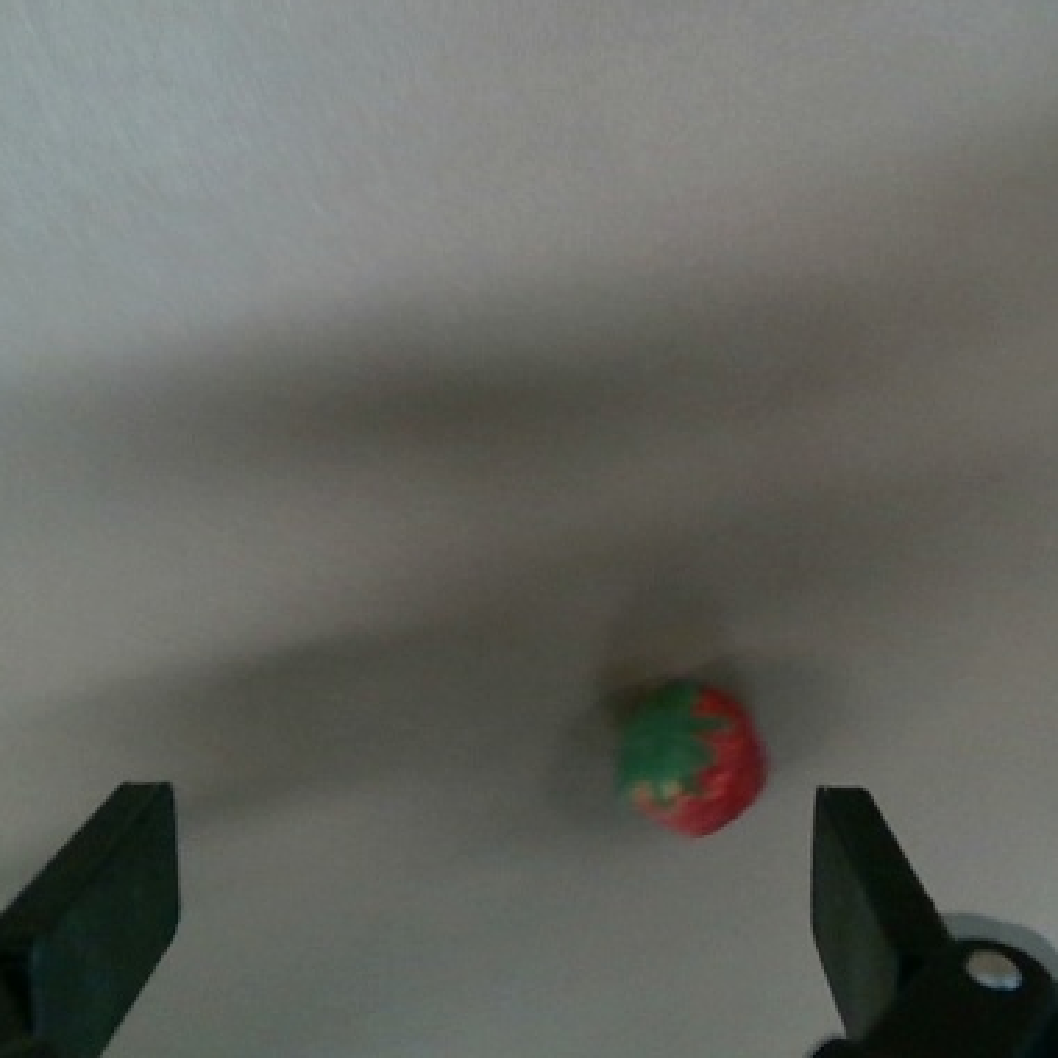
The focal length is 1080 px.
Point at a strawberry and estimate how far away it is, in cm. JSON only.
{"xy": [689, 750], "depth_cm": 21.9}
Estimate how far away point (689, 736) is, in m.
0.221
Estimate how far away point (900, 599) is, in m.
0.255
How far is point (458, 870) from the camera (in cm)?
23.7
